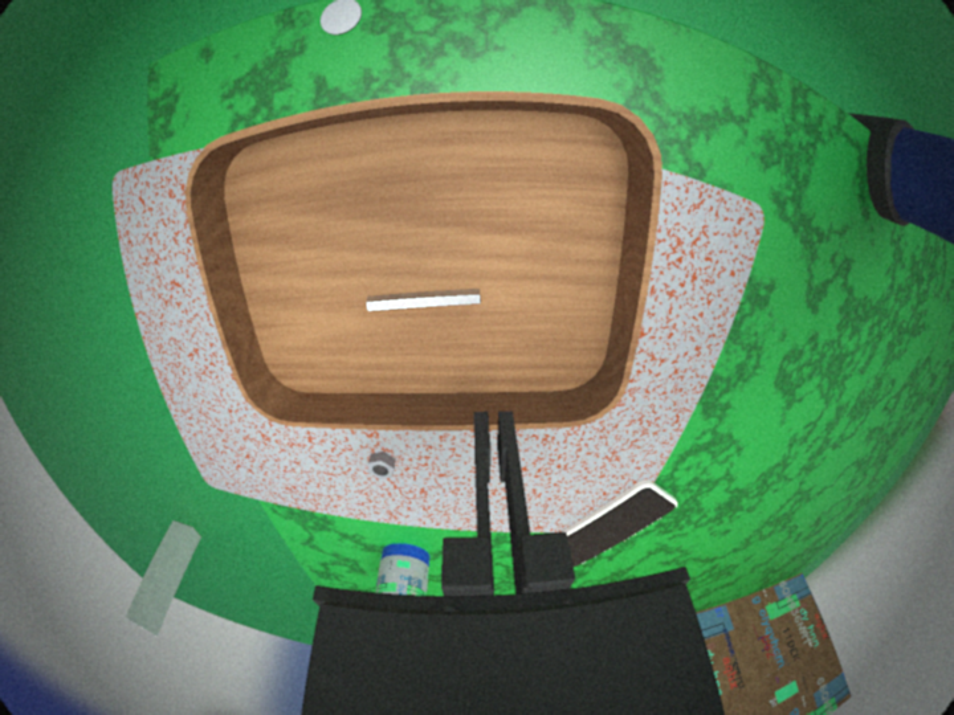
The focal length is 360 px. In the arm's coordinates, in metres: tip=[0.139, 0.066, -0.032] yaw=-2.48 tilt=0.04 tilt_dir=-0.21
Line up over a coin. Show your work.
Coin: at (341, 16)
Spot straight below the gripper: (489, 363)
Error right in the picture ≈ -0.075 m
Error up in the picture ≈ 0.200 m
Picture right, in the arm's axes = (cos(yaw), sin(yaw)) = (cos(-2.48), sin(-2.48)) = (-0.789, -0.614)
Picture up, in the arm's axes = (-sin(yaw), cos(yaw)) = (0.614, -0.789)
Move = error right * picture right + error up * picture up = -0.075 * (-0.789, -0.614) + 0.200 * (0.614, -0.789) = (0.182, -0.112) m
Target = tip + move = (0.139, 0.066) + (0.182, -0.112) = (0.321, -0.046) m
Distance to move = sqrt(0.182^2 + (-0.112)^2) = 0.214 m
Lined up to begin with (within 0.02 m)? 0.214 >= 0.02, so no
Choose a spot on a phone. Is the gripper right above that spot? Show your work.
Phone: at (618, 521)
Spot straight below the gripper: (489, 363)
Error right in the picture ≈ 0.123 m
Error up in the picture ≈ -0.172 m
Picture right, in the arm's axes = (cos(yaw), sin(yaw)) = (cos(-2.48), sin(-2.48)) = (-0.789, -0.614)
Picture up, in the arm's axes = (-sin(yaw), cos(yaw)) = (0.614, -0.789)
Move = error right * picture right + error up * picture up = 0.123 * (-0.789, -0.614) + (-0.172) * (0.614, -0.789) = (-0.203, 0.060) m
Target = tip + move = (0.139, 0.066) + (-0.203, 0.060) = (-0.064, 0.126) m
Distance to move = sqrt((-0.203)^2 + 0.060^2) = 0.212 m
Lined up (within 0.02 m)? 0.212 >= 0.02, so no
